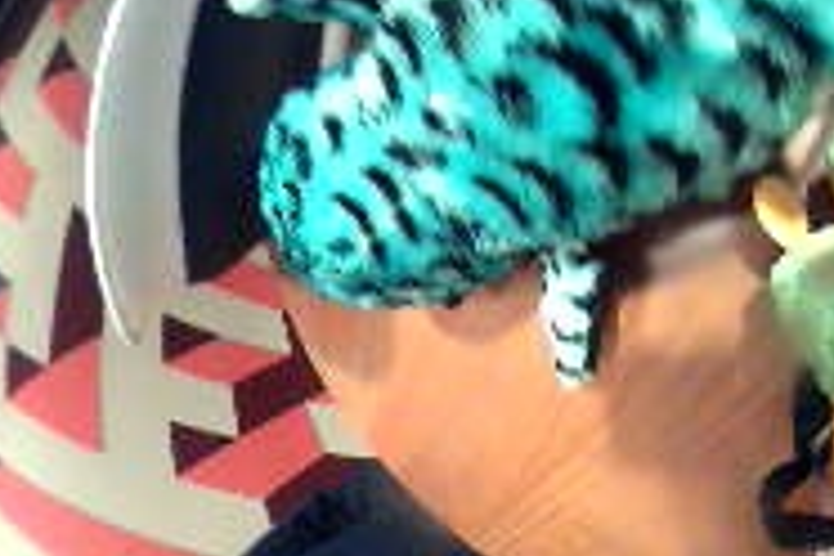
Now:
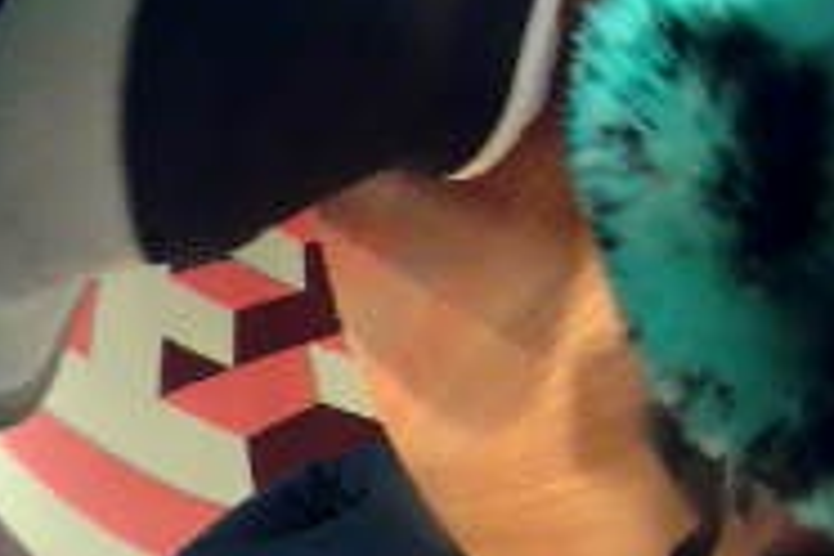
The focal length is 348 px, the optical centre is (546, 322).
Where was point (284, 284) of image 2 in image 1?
[269, 352]
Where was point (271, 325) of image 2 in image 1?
[265, 392]
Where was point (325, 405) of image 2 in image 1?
[331, 455]
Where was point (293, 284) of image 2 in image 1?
[277, 351]
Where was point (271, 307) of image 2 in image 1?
[262, 375]
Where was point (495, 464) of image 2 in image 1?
[397, 400]
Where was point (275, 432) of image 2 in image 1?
[288, 487]
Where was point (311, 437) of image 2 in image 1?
[324, 487]
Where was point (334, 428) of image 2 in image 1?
[343, 474]
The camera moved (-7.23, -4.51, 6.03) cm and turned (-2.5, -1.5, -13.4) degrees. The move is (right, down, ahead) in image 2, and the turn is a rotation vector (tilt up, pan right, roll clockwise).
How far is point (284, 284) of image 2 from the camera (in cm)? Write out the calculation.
Match in image 1: (269, 352)
Lens distortion: too large to triangulate
Estimated depth ~ 127.0 cm
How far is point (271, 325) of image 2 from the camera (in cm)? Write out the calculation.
Match in image 1: (265, 392)
Lens distortion: too large to triangulate
Estimated depth ~ 113.8 cm
